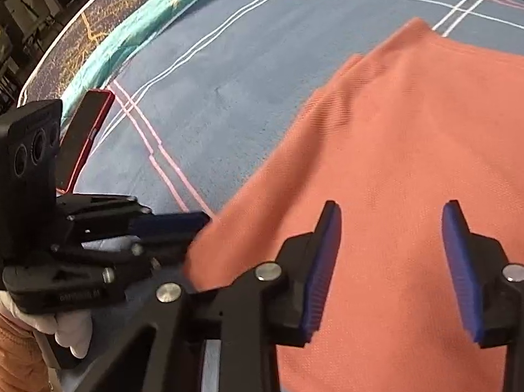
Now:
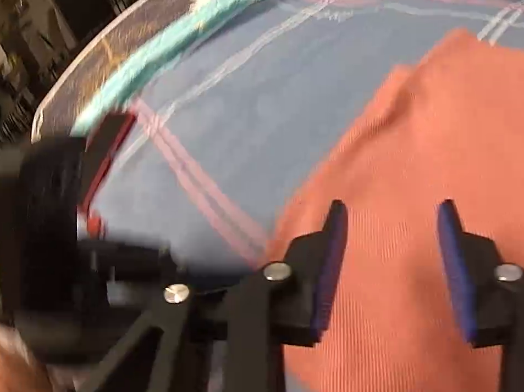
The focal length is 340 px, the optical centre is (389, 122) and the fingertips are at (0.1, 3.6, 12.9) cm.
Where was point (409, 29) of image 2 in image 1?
[371, 12]
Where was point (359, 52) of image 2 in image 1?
[320, 36]
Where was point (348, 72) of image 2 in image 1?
[308, 56]
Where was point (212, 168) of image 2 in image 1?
[180, 150]
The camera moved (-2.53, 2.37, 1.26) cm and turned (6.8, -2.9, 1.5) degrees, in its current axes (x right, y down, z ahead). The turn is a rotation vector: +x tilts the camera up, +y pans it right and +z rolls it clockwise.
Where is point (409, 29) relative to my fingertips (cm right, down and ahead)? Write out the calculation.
In image 1: (371, 12)
Lens distortion: small
With the camera's turn undone = (371, 12) rotated by (-6.8, 2.9, -1.5) degrees = (386, 56)
Parallax in y = 56 − 29 = 27 px
Pixels from centre = 56 − 122 = -66 px
Depth = (focal length × move down − pixels from centre × move ahead) ÷ parallax = (340 × 2.37 − (-66) × 1.26) ÷ 27 = (805.8 − (-83.16)) ÷ 27 = 888.96 ÷ 27 = 32.9 cm
Right of the camera ≈ 2.1 cm
Down from the camera ≈ -9.3 cm
From the fingertips = (right, down, depth) − fingertips = (2.1, -9.3, 32.9) − (0.1, 3.6, 12.9) = (2.0, -12.9, 20.0) cm
Between the fingers? no
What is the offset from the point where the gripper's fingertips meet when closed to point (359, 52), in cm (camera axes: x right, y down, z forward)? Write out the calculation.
In image 1: (320, 36)
Lens distortion: too large to triangulate
Depth ≈ 32.6 cm
Right of the camera = (x − centre x) × depth ÷ focal length = (359 − 389) × 32.6 ÷ 340 = -2.9 cm
Down from the camera = (y − centre y) × depth ÷ focal length = (52 − 122) × 32.6 ÷ 340 = -6.7 cm
From the fingertips = (right, down, depth) − fingertips = (-2.9, -6.7, 32.6) − (0.1, 3.6, 12.9) = (-3.0, -10.3, 19.7) cm
Between the fingers? no
